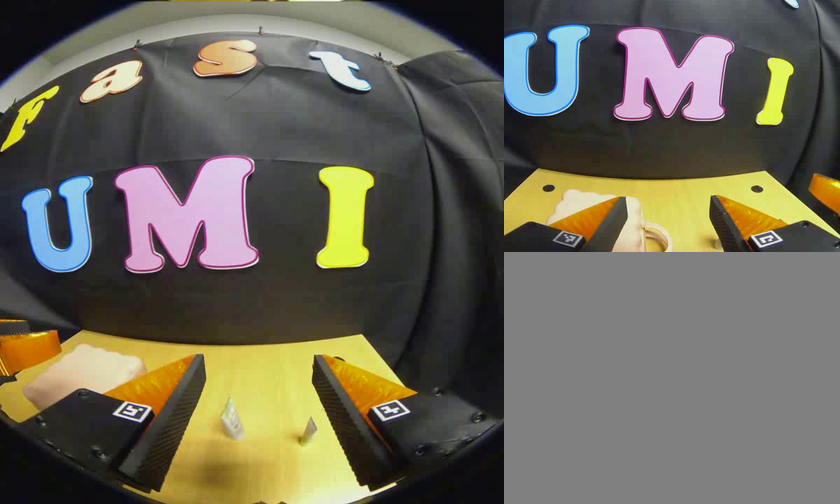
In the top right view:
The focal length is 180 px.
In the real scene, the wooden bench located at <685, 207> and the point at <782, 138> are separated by 523 mm, point to point.
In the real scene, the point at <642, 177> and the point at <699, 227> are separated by 320 mm, point to point.
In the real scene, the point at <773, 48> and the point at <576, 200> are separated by 805 mm, point to point.
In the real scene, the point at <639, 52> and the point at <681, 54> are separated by 124 mm, point to point.
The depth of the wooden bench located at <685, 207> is 549 mm.
